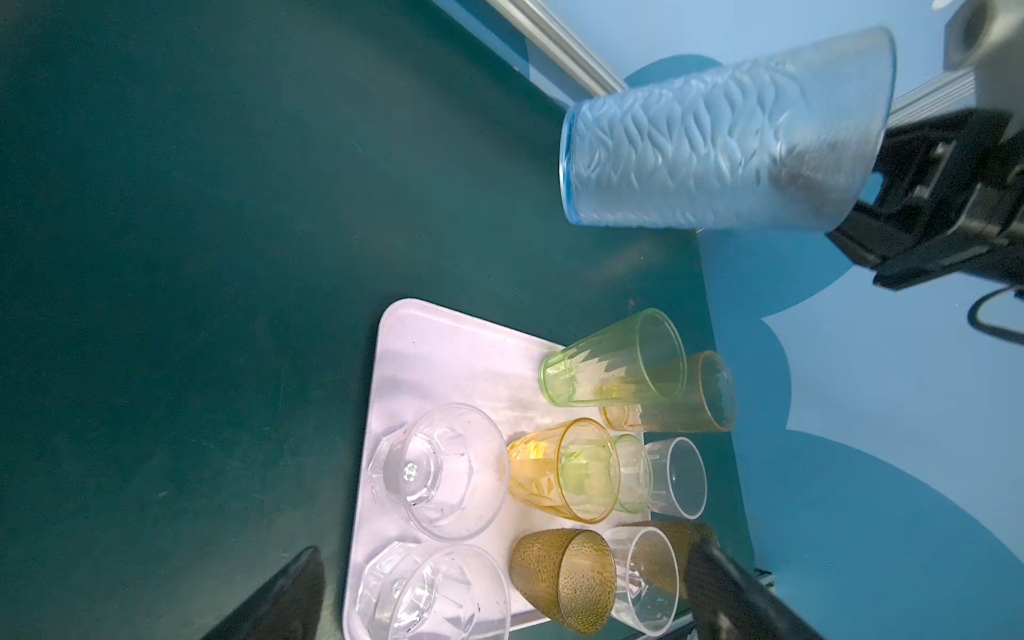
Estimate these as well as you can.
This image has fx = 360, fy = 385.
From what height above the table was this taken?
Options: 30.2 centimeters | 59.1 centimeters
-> 30.2 centimeters
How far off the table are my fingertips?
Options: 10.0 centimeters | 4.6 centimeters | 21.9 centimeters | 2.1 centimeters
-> 21.9 centimeters
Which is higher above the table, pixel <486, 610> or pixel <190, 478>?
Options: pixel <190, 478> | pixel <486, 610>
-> pixel <486, 610>
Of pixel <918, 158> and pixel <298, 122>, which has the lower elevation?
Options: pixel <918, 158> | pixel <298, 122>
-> pixel <298, 122>
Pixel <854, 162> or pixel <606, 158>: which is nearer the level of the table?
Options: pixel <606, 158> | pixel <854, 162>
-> pixel <606, 158>
